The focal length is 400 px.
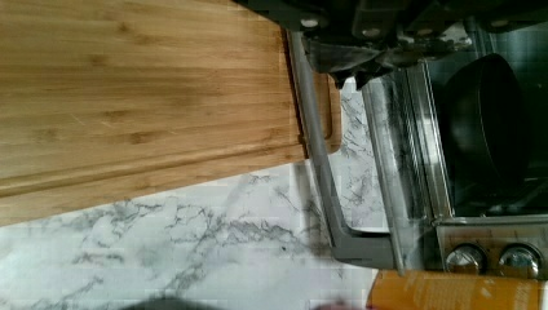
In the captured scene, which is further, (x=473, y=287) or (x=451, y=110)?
(x=451, y=110)

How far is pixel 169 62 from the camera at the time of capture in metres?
0.282

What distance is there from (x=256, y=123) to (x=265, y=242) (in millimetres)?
102

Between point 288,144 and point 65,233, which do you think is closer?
point 65,233

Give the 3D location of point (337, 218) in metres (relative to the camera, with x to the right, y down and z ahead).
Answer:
(0.050, 0.059, 0.348)

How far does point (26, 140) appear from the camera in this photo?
0.718 feet

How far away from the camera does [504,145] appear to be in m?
0.529

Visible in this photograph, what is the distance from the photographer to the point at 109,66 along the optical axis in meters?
0.254

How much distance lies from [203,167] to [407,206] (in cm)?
30.9

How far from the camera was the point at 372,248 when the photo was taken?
13.19 inches

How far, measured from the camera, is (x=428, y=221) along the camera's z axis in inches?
19.02

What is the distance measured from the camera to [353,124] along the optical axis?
1.477 ft

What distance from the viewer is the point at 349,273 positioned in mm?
411

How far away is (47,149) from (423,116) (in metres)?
0.394

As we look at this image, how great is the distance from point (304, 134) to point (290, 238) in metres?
0.095

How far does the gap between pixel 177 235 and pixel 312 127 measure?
0.476 feet

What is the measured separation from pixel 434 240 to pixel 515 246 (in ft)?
0.295

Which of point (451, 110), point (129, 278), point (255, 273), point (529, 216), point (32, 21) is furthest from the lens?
point (451, 110)

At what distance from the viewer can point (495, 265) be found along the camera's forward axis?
0.423m

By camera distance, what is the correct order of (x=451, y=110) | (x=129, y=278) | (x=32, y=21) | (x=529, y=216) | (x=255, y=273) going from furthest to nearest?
(x=451, y=110) → (x=529, y=216) → (x=255, y=273) → (x=129, y=278) → (x=32, y=21)

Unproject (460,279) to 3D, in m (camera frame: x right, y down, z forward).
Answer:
(0.171, 0.122, 0.378)

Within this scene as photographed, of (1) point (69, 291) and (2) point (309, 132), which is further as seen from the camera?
(2) point (309, 132)

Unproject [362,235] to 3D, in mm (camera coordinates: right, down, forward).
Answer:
(72, 74, 347)
